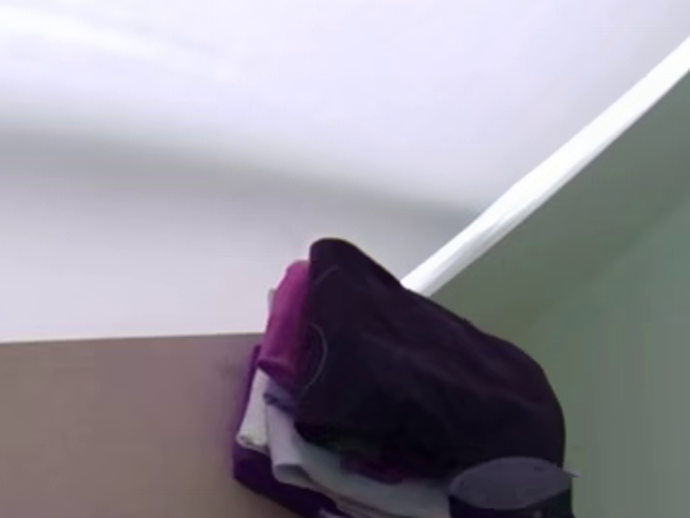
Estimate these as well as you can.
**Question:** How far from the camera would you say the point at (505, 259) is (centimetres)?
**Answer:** 116.0 cm

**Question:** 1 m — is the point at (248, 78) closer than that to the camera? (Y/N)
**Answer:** Y

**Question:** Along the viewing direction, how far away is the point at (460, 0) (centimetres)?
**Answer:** 56.2 cm

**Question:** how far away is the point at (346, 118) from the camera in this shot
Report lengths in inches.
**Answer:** 24.9 in

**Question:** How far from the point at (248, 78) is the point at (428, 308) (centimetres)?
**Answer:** 25.8 cm

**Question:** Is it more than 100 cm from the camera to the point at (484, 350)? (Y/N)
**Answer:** N

